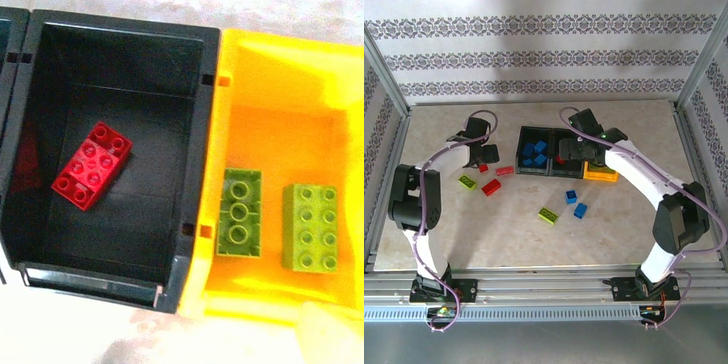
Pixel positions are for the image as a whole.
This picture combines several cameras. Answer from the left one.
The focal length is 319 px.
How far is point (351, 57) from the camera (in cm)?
18.6
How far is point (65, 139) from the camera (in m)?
0.27
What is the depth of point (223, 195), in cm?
23.3
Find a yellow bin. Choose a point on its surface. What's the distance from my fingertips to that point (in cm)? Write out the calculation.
Where the fingertips would meet: at (141, 317), depth ≈ 9.3 cm
Yellow bin: at (284, 81), depth ≈ 21.7 cm
Forward = object depth − fingertip depth = 21.7 − 9.3 = 12.4 cm
Right of the fingertips ≈ 9.9 cm
Down from the fingertips ≈ -11.5 cm
Total distance = √(forward² + right² + down²) = √(12.4² + 9.9² + (-11.5)²) = 19.6 cm
